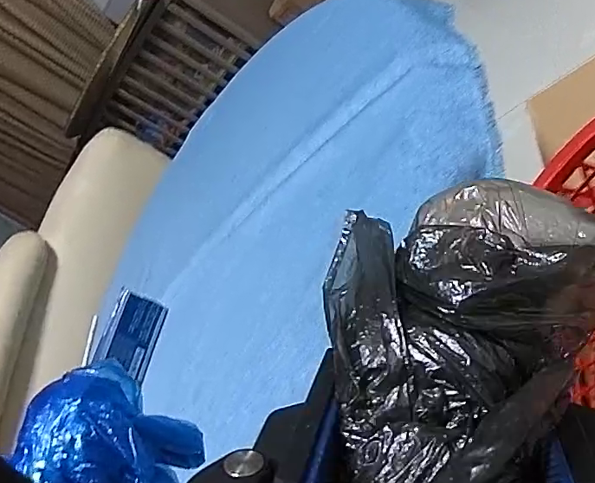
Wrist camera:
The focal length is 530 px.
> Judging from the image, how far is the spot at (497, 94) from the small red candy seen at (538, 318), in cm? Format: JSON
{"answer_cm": null}
> Point to a crumpled black plastic bag. Format: JSON
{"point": [466, 391]}
